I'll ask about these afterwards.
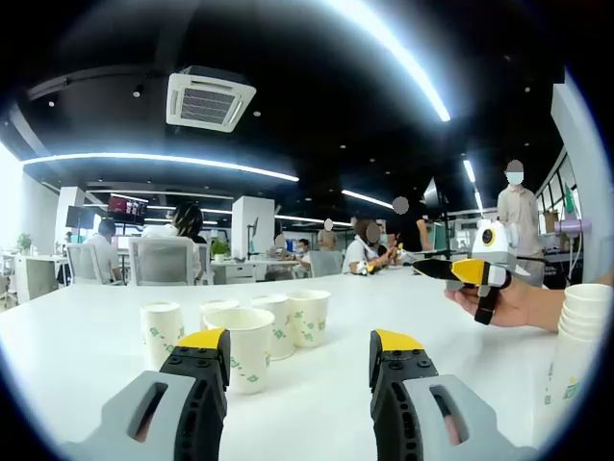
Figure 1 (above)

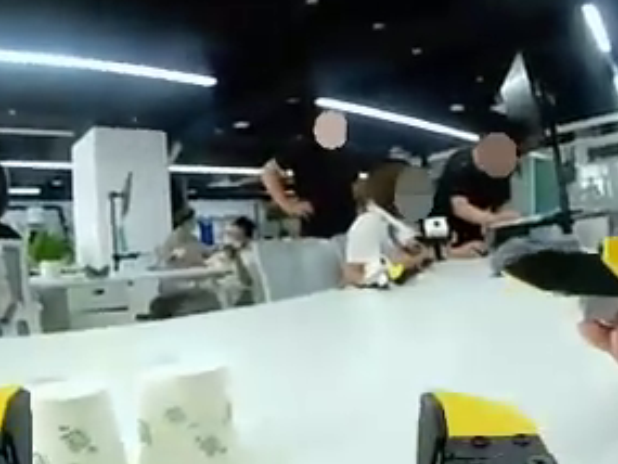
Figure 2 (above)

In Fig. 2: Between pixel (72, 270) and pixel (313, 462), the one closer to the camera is pixel (313, 462).
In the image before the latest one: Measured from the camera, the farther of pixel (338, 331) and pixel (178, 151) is pixel (178, 151).
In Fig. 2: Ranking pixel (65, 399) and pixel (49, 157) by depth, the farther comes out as pixel (49, 157).
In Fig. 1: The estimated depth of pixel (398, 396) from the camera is 0.04 m.
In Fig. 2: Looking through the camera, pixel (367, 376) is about 0.48 m away.
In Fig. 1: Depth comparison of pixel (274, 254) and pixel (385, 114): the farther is pixel (274, 254).
